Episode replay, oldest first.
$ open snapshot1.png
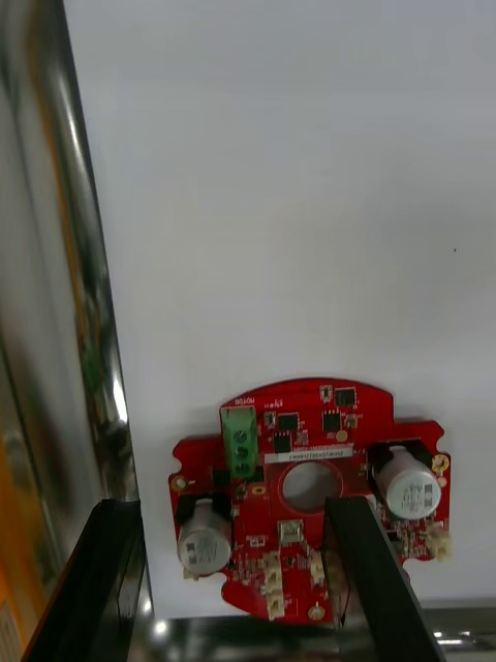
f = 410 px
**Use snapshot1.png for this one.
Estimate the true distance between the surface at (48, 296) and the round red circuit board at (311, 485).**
3.9 in.

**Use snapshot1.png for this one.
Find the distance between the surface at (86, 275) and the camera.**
4.3 in.

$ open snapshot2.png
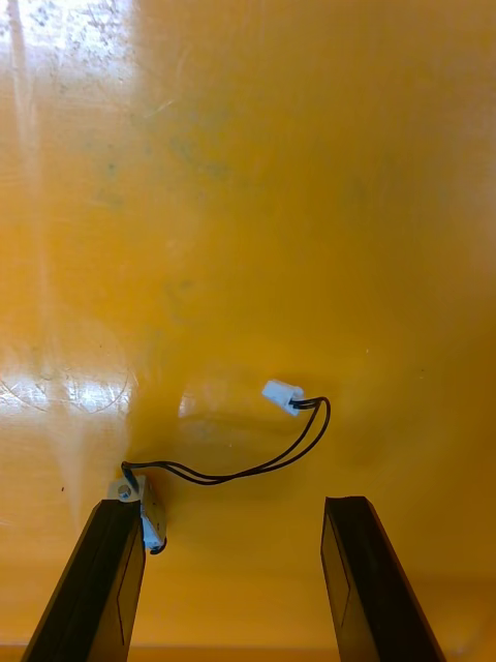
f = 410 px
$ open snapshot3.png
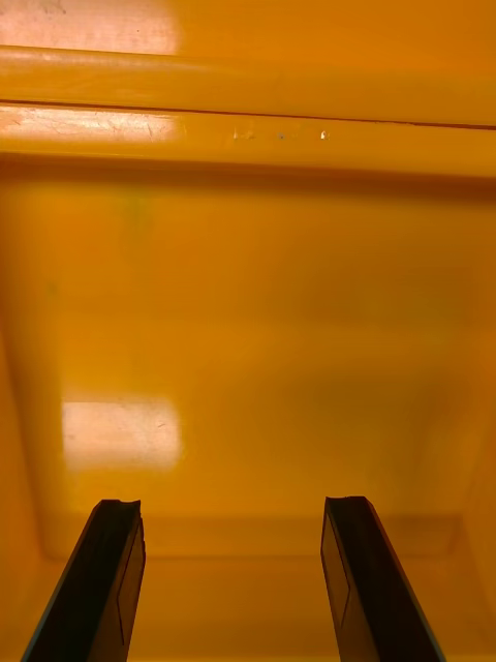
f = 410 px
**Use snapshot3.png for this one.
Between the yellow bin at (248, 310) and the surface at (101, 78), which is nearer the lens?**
The surface at (101, 78).

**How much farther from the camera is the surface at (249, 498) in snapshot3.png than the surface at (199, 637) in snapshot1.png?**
4.6 in.

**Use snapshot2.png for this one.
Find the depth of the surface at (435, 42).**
2.8 in.

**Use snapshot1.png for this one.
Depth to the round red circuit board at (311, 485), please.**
5.3 in.

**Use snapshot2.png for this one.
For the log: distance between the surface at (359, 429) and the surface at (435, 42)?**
3.4 in.

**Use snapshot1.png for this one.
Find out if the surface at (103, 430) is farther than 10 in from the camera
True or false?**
False.

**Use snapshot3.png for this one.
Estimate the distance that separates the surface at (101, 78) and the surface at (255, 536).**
11.3 in.

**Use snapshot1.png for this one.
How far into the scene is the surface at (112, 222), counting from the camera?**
4.3 in.

